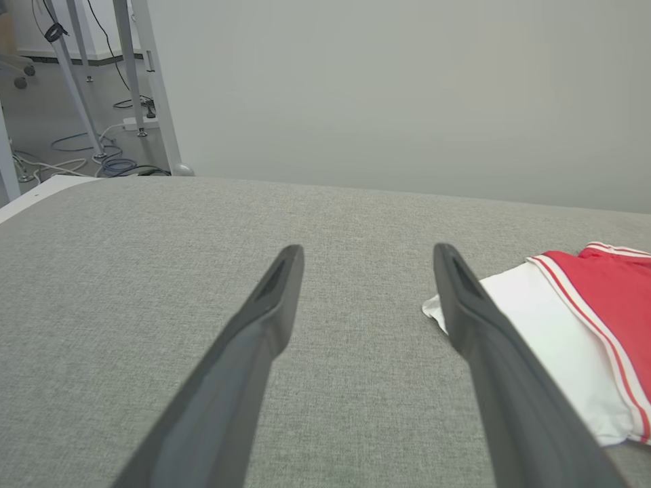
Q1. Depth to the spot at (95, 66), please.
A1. By my estimate, the spot at (95, 66) is 102.9 in from the camera.

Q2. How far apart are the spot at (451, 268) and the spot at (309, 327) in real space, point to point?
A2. The real-world distance between the spot at (451, 268) and the spot at (309, 327) is approximately 6.1 in.

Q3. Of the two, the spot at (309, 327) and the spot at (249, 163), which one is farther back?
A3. Measured from the camera, the farther of the spot at (309, 327) and the spot at (249, 163) is the spot at (249, 163).

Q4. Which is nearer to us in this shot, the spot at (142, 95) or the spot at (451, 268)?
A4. Between the spot at (142, 95) and the spot at (451, 268), the one more in the foreground is the spot at (451, 268).

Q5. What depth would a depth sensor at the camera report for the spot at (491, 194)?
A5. Looking through the camera, the spot at (491, 194) is about 24.5 in away.

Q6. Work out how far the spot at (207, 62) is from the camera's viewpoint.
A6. The image puts the spot at (207, 62) at a depth of 22.5 in.

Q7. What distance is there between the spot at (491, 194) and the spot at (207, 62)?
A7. Measured point to point, the spot at (491, 194) and the spot at (207, 62) are 22.7 in apart.

